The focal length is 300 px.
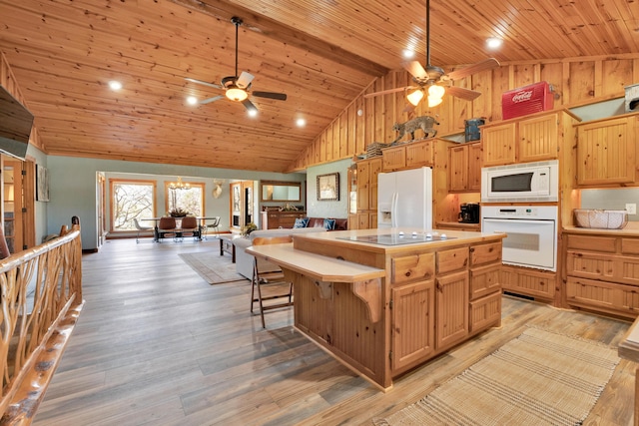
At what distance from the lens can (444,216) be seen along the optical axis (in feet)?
15.5

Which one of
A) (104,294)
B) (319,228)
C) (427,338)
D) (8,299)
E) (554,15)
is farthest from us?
(319,228)

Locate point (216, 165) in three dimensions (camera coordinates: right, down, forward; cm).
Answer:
(-317, -147, 907)

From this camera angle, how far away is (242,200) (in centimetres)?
1214

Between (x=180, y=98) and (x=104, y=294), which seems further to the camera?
(x=180, y=98)

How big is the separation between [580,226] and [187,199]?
40.5ft

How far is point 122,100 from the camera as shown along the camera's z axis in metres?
5.91

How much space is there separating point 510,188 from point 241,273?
410cm

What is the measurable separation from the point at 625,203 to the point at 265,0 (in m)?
4.90

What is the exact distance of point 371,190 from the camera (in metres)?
5.96

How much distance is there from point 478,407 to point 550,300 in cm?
243

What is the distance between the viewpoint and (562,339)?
2.59 metres

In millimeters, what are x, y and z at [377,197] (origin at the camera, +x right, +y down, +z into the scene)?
(1088, -298, 5516)

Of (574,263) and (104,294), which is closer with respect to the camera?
(574,263)

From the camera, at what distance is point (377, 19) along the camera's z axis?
3932mm

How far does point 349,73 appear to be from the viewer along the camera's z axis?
6488 millimetres

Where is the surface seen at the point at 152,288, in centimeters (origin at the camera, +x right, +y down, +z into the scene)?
(-238, 108, 421)

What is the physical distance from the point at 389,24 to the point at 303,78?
2630 millimetres

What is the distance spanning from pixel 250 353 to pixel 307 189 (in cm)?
791

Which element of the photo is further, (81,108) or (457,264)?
(81,108)

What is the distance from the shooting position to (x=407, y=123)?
17.2 ft

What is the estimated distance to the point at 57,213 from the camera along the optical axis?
7402 millimetres

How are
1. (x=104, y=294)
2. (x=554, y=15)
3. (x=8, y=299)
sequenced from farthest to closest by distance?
(x=104, y=294) > (x=554, y=15) > (x=8, y=299)
